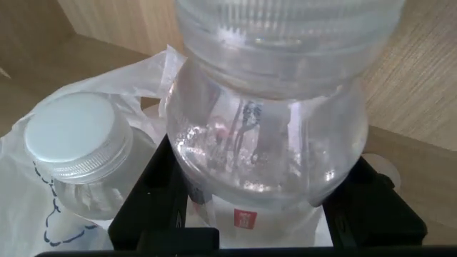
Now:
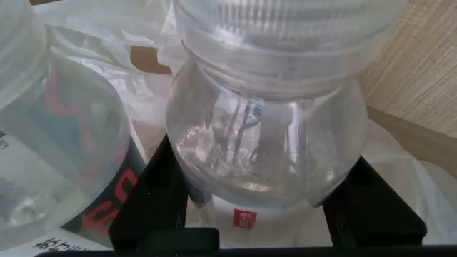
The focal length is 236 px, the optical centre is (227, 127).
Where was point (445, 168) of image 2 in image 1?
[383, 158]
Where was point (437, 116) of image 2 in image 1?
[373, 119]
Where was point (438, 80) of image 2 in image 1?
[366, 95]
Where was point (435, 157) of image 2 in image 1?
[376, 150]
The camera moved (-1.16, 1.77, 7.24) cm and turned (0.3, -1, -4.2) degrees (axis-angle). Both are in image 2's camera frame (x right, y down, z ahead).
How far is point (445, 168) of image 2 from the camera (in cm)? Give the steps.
Match in image 1: (383, 158)
Lens distortion: small
Without the rotation = (383, 158) rotated by (-0.3, 1, 4.2) degrees = (386, 171)
Shift in x = 386 - 445 = -59 px
Pixels from centre = 386 - 227 = 159 px
Depth = (focal length * move right - pixels from centre * move ahead) / shift = (236 * (-1.16) - 159 * 7.24) / (-59) = (-273.76 - 1151.16) / (-59) = -1424.92 / (-59) = 24.2 cm
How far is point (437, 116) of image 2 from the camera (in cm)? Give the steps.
Match in image 1: (373, 119)
Lens distortion: small
Without the rotation = (373, 119) rotated by (-0.3, 1, 4.2) degrees = (379, 131)
Shift in x = 379 - 437 = -58 px
Pixels from centre = 379 - 227 = 152 px
Depth = (focal length * move right - pixels from centre * move ahead) / shift = (236 * (-1.16) - 152 * 7.24) / (-58) = (-273.76 - 1100.48) / (-58) = -1374.24 / (-58) = 23.7 cm
